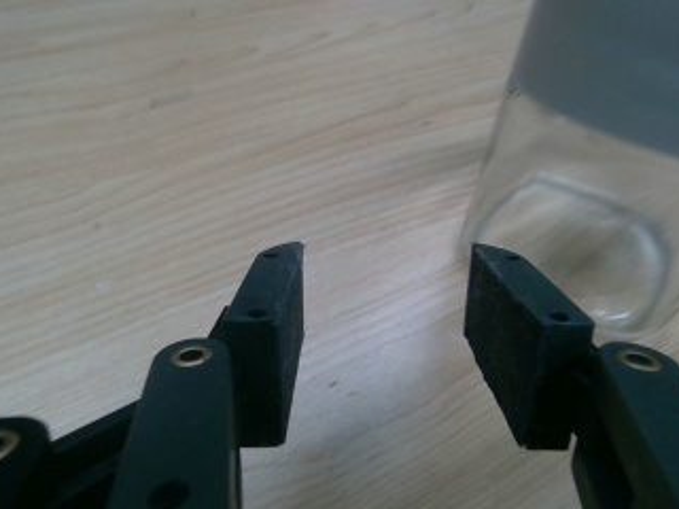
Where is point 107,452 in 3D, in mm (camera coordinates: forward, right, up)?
(64, -32, -28)

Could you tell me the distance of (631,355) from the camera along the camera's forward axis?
0.069 m

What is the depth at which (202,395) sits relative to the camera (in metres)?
0.061

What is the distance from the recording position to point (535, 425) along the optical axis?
77mm

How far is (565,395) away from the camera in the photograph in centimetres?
7.5

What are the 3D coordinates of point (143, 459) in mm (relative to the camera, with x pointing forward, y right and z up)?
(51, -22, -23)

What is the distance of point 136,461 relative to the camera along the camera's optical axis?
0.050 meters

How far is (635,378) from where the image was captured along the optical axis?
2.49 inches

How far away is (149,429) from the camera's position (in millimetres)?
55

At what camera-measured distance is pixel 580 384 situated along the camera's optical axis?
71 millimetres

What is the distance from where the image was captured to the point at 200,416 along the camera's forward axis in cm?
5.7
